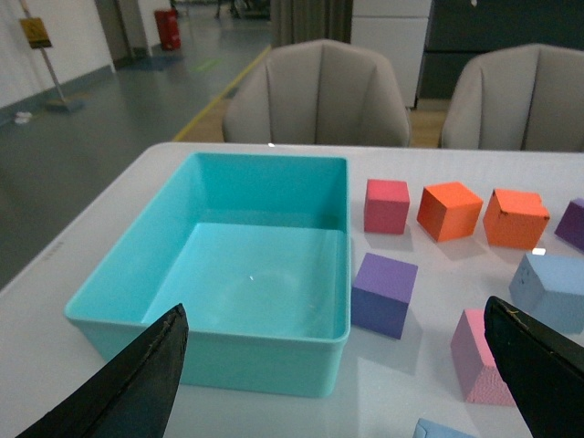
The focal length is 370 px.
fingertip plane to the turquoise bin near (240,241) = 37.2cm.
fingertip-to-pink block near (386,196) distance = 43.5cm.
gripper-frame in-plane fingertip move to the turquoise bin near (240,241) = 8.3cm left / 21.9cm down.
